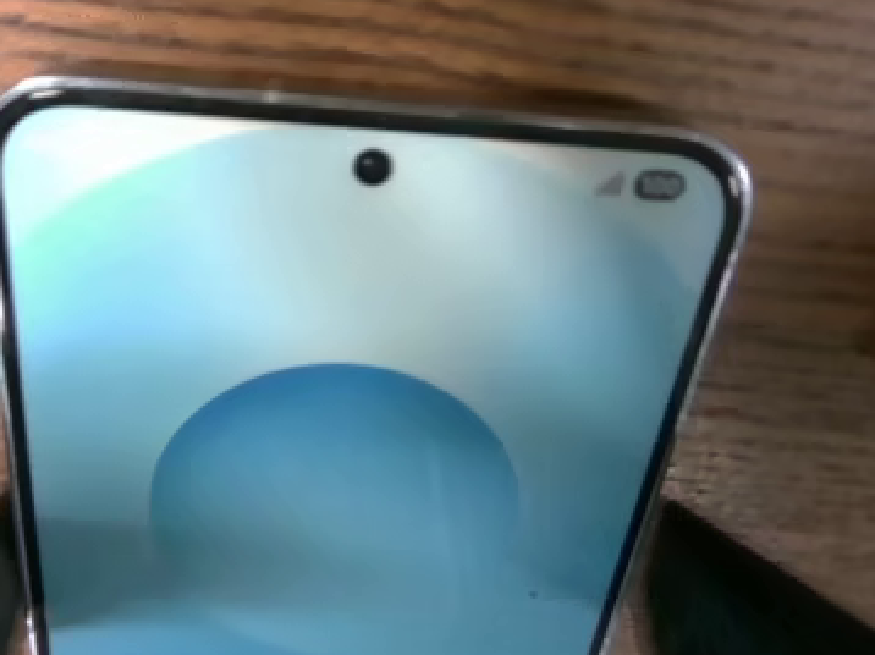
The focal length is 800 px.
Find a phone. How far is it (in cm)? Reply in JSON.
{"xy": [355, 304], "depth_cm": 7.9}
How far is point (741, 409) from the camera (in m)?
0.095
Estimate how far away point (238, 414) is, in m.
0.083
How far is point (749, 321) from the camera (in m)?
0.090
